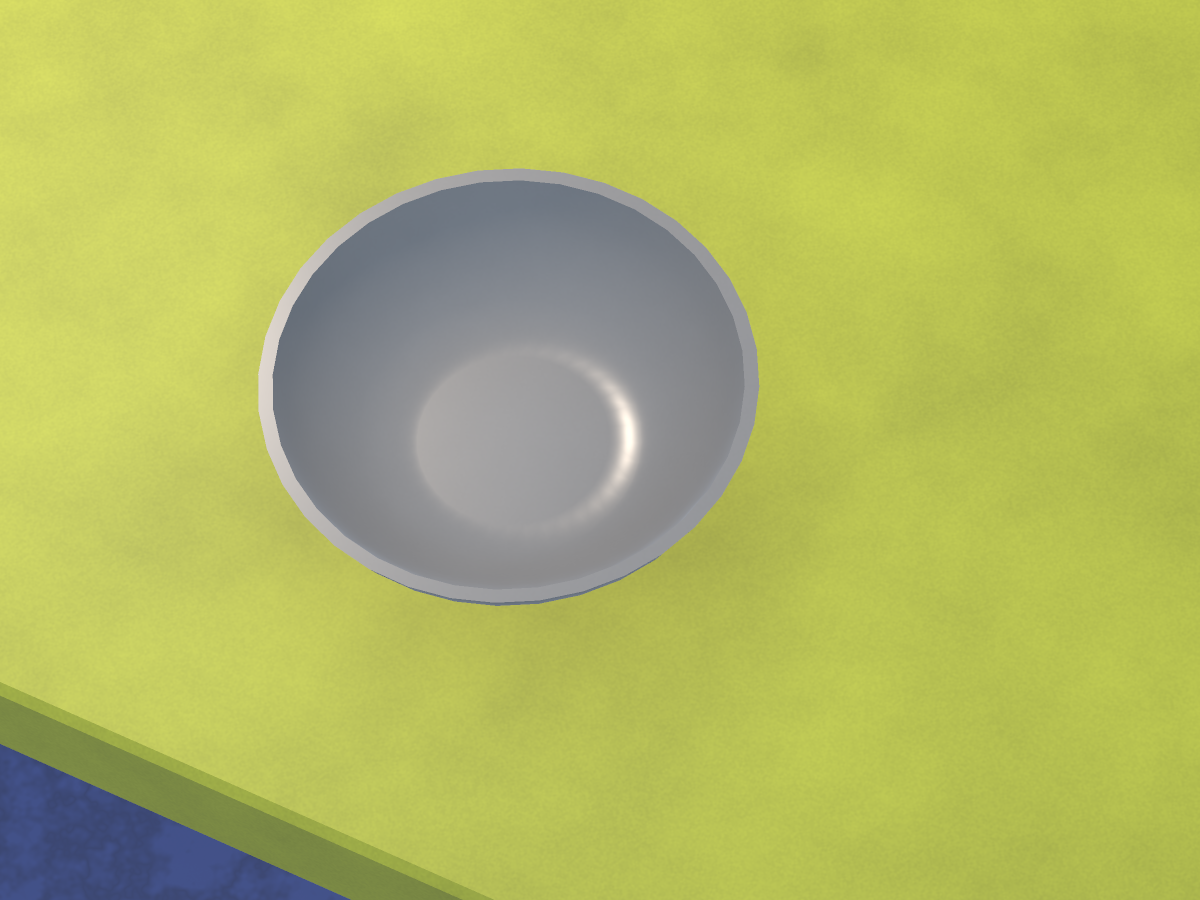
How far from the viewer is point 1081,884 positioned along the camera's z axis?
1.034 m

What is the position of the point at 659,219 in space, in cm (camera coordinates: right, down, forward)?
(1.2, -4.8, 107.9)

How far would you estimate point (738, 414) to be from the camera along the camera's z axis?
1.058 metres

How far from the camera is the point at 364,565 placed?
1041 millimetres

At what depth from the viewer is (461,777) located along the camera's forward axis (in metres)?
1.049

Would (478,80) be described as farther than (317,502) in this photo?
Yes

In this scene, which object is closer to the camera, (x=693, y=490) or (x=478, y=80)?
(x=693, y=490)

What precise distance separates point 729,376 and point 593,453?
35 mm

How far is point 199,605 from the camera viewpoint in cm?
107.0

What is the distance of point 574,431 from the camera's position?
1084mm

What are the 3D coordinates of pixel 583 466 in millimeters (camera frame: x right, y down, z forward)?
(-3, 3, 1079)

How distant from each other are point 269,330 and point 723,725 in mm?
125

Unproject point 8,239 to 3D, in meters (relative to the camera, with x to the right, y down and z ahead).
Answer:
(-0.128, -0.046, 1.115)

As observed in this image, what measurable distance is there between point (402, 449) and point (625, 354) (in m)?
0.052

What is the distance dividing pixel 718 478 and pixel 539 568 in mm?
44

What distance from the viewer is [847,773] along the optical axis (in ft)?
3.436

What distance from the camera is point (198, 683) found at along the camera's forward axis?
1.061m

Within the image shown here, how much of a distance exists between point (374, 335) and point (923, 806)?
15.6 cm

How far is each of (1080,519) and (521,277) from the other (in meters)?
0.130

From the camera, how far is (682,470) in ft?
3.510
